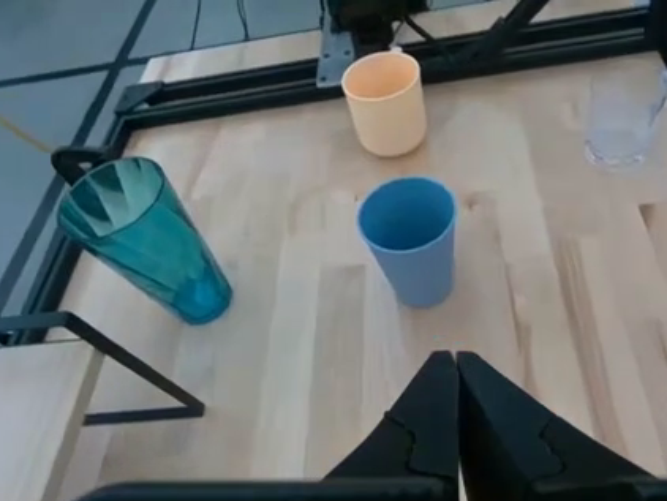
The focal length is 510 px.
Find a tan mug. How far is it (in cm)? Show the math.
Pixel: (381, 81)
Endpoints: (377, 52), (390, 156)
Span in pixels = √((390 - 377)² + (156 - 52)²) = 105 px
Real span ≈ 11.4 cm
Distance = focal length · real span / span in pixels = 510 · 11.4 / 105 = 55.4 cm
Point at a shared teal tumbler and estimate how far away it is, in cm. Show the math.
Pixel: (136, 242)
Endpoints: (113, 267), (172, 187)
Span in pixels = √((172 - 113)² + (267 - 187)²) = 99 px
Real span ≈ 8.1 cm
Distance = focal length · real span / span in pixels = 510 · 8.1 / 99 = 41.7 cm
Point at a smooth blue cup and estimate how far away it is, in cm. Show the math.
Pixel: (410, 210)
Endpoints: (406, 177), (406, 304)
Span in pixels = 304 - 177 = 127 px
Real span ≈ 11.5 cm
Distance = focal length · real span / span in pixels = 510 · 11.5 / 127 = 46.2 cm
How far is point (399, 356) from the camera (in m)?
0.47
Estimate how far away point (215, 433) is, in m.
0.45
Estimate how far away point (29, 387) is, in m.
0.33
